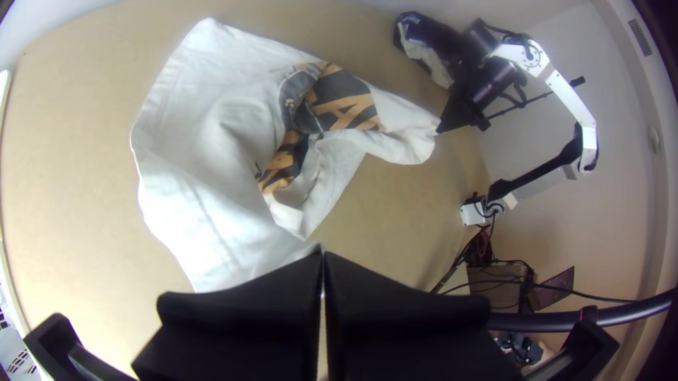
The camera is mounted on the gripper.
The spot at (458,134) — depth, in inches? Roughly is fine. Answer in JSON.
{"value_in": 25}
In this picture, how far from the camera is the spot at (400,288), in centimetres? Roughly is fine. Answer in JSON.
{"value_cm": 6}
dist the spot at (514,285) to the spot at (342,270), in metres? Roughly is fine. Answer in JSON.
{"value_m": 1.04}
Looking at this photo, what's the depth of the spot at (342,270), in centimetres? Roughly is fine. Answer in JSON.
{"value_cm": 8}
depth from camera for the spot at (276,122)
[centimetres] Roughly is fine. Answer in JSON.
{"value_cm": 31}
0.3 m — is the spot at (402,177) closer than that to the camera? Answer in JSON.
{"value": false}
